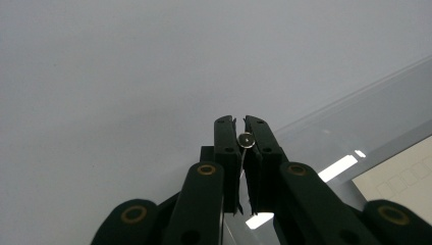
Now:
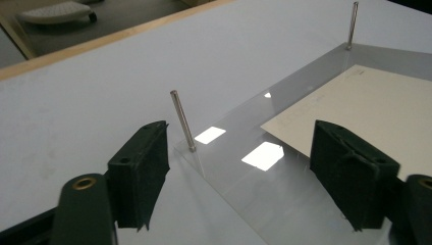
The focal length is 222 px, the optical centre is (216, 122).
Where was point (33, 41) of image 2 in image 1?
out of view
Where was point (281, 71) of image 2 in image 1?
[393, 59]
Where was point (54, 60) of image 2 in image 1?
out of view
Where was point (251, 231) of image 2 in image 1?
out of view
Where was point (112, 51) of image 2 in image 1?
out of view
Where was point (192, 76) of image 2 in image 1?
[248, 30]
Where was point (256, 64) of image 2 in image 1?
[355, 34]
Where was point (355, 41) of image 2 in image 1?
out of view
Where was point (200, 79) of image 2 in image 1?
[261, 40]
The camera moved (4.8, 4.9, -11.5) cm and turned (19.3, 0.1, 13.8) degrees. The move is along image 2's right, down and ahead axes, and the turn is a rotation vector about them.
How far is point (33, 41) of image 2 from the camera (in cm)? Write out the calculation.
In image 1: out of view, so can't triangulate
Depth by eye ≈ 141.8 cm
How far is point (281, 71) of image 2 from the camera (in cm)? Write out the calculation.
In image 1: (393, 59)
Lens distortion: small
With the camera's turn undone = (393, 59) rotated by (-19.3, -0.1, -13.8) degrees = (371, 97)
Shift in x = 371 - 281 = 90 px
Pixels from centre = 371 - 216 = 155 px
Depth = (focal length * move right - pixels from centre * move ahead) / shift = (222 * 4.8 - 155 * (-11.5)) / 90 = (1065.6 - (-1782.5)) / 90 = 2848.1 / 90 = 31.6 cm
